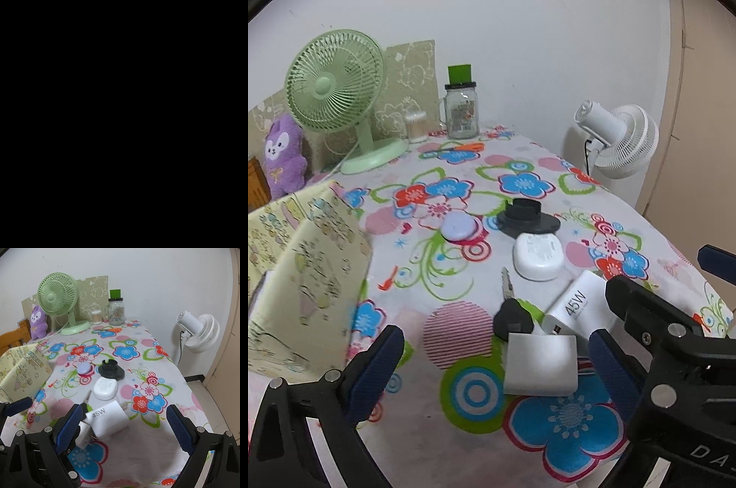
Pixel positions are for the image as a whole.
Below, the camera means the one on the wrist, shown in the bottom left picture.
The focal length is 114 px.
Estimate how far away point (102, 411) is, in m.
0.168
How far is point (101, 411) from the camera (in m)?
0.169
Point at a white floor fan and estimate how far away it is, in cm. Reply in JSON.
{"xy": [199, 333], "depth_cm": 53.3}
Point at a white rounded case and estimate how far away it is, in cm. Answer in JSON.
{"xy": [105, 388], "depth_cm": 21.1}
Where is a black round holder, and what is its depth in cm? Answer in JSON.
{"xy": [110, 370], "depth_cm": 24.7}
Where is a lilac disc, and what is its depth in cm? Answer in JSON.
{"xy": [84, 368], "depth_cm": 27.3}
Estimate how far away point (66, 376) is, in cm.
26.6
